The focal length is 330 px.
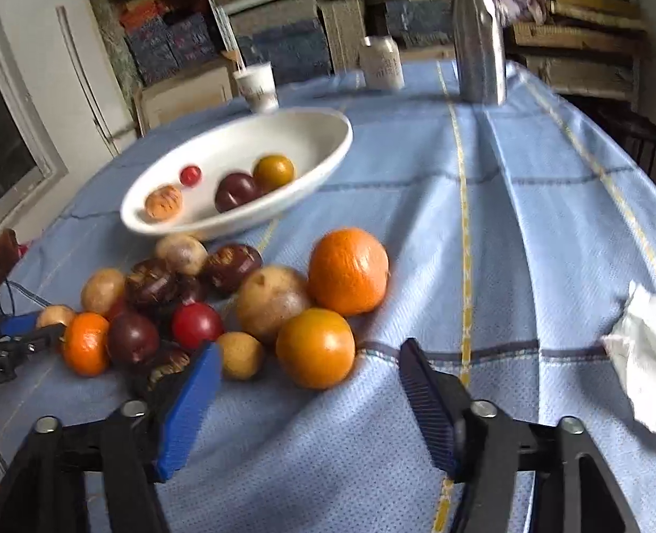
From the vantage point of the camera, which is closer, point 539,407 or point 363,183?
point 539,407

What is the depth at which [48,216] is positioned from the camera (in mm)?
1029

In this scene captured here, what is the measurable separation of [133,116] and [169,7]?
65.0 cm

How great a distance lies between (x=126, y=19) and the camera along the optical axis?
112.6cm

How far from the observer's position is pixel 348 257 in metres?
0.16

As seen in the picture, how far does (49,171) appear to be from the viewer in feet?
3.48

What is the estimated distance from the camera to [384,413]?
0.14 m

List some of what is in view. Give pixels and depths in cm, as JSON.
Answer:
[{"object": "big orange", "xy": [347, 270], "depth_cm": 16.0}, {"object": "bowl", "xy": [309, 188], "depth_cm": 25.3}, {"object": "orange-yellow fruit", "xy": [316, 347], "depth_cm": 14.2}]

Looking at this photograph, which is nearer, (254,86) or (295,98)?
(254,86)

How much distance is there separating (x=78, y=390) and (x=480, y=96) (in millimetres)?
542

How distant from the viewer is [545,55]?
0.87 meters

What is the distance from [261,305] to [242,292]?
0.049ft

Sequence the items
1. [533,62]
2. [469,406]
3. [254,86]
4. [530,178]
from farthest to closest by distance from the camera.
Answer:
[533,62]
[254,86]
[530,178]
[469,406]

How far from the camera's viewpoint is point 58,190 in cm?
106.8

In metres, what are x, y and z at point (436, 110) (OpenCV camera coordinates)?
(0.145, -0.203, 0.381)

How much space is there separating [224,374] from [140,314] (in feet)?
0.24

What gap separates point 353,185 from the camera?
0.28m

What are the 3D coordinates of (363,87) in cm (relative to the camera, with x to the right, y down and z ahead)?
(6.8, -31.9, 52.2)
